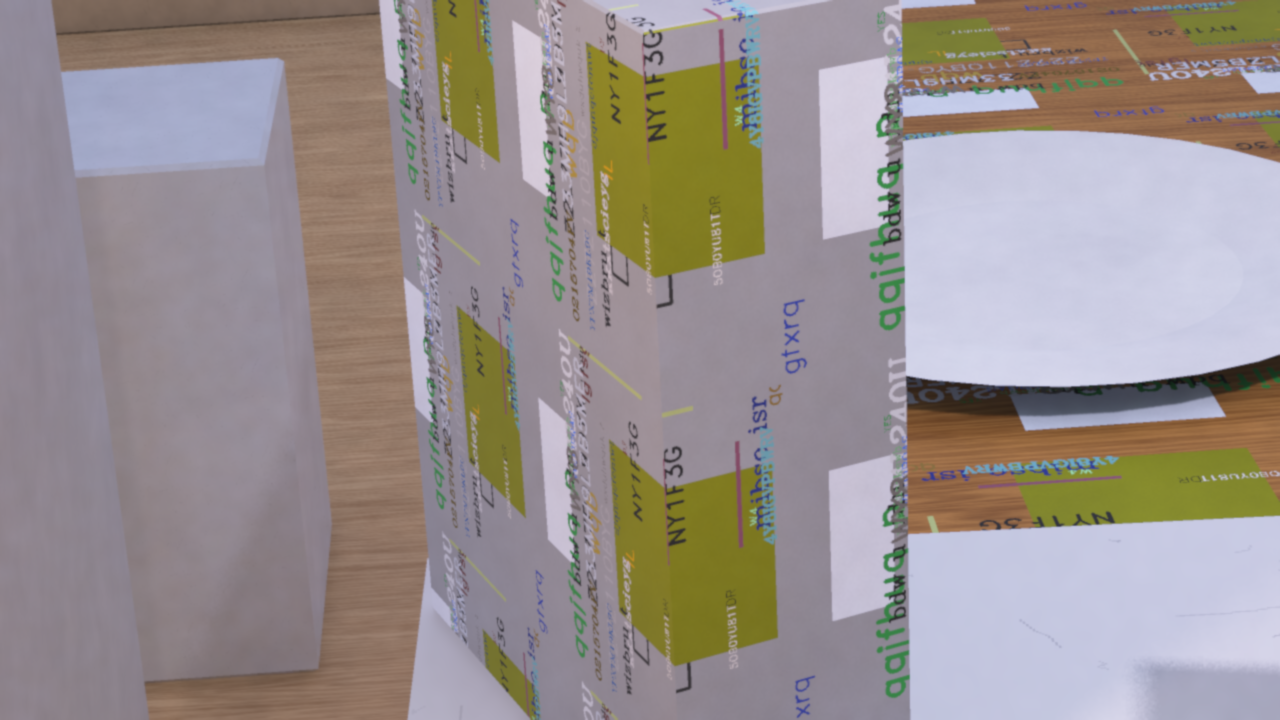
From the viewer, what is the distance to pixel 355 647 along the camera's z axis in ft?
6.918

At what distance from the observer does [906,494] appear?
693 mm

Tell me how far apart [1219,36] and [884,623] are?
2.354 feet

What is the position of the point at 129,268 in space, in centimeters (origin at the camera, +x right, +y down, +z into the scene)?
(-35.2, -6.3, 194.1)

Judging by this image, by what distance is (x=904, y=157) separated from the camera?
3.859ft

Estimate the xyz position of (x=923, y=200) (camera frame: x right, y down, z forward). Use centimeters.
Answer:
(11.5, -6.5, 114.7)

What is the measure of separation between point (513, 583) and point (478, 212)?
10.8 cm

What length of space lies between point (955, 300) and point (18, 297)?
676mm

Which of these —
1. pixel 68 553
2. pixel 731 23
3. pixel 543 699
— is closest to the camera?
pixel 731 23

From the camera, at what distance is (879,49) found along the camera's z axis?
646 millimetres

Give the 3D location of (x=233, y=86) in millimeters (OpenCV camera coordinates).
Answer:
(-299, -201, 2071)

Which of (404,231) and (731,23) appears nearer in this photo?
(731,23)

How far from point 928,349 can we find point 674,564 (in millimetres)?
343

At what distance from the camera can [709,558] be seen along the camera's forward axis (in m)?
0.675

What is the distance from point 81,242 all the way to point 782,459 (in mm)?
1174

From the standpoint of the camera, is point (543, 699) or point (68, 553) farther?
point (68, 553)

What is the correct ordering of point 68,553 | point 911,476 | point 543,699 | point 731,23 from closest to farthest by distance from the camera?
point 731,23
point 543,699
point 911,476
point 68,553

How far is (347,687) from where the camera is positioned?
205.4 centimetres

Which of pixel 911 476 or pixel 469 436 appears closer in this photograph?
pixel 469 436

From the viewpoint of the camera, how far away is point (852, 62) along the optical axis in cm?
64.4

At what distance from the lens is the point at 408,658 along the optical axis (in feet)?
6.855

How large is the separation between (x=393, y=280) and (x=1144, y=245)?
1752 mm

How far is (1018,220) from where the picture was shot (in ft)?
3.700
